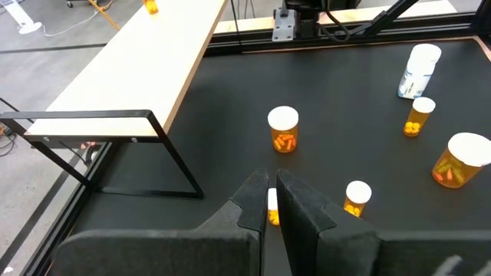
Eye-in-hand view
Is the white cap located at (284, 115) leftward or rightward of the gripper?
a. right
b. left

a

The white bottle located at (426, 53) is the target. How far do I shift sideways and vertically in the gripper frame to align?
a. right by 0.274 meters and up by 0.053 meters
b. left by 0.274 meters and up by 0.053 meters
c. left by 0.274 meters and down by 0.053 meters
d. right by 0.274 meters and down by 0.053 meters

a

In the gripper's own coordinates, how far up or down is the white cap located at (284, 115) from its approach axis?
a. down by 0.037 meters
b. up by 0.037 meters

a

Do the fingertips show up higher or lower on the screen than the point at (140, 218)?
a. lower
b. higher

b

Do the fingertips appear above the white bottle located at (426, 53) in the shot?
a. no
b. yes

a

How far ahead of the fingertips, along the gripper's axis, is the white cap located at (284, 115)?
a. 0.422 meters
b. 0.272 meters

b

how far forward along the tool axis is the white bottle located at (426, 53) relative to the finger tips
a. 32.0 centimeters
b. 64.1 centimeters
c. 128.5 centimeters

a

